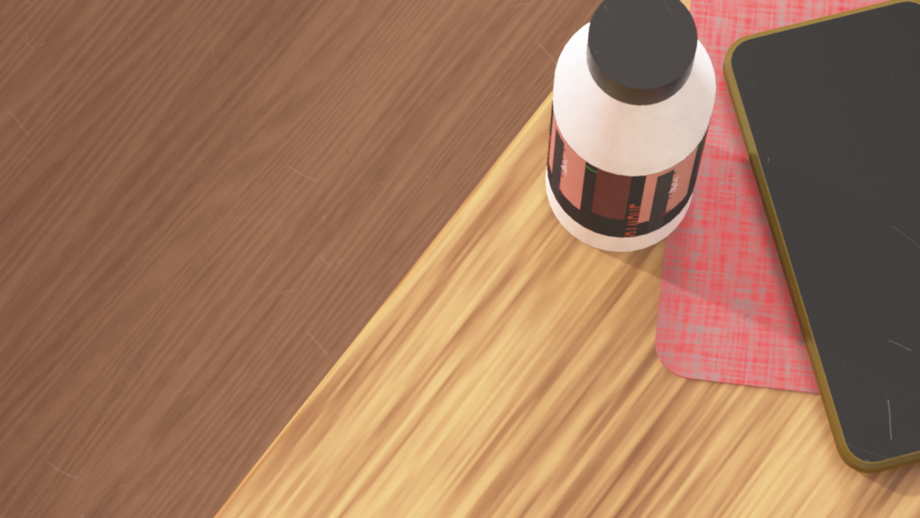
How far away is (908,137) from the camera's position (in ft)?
3.12

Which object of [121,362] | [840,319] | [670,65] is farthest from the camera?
[121,362]

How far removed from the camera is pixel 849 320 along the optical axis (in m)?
0.93

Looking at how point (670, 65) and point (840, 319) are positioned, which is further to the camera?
point (840, 319)

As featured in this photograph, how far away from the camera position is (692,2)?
3.190 feet

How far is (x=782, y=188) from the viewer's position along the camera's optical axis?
0.95 meters

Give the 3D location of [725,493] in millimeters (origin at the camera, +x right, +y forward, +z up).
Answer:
(80, 927, -71)

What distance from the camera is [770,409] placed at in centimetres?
93.4

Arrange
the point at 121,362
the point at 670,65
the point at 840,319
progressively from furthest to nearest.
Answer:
the point at 121,362
the point at 840,319
the point at 670,65

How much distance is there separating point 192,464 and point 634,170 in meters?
0.77

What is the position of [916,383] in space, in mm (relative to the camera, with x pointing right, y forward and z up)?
(138, 927, -38)

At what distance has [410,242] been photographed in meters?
1.65

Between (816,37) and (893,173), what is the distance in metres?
0.05

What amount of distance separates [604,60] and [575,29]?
0.85 metres

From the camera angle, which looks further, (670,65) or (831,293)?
(831,293)

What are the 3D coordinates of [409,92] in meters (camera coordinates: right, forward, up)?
(-0.028, 1.673, 0.091)

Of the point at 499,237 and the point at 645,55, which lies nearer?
the point at 645,55

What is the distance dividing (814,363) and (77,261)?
0.78 m

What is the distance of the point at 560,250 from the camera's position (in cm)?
94.9

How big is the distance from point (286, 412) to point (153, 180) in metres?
0.15

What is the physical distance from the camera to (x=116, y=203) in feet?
5.43

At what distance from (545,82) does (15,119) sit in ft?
0.95

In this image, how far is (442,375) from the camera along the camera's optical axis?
937 mm
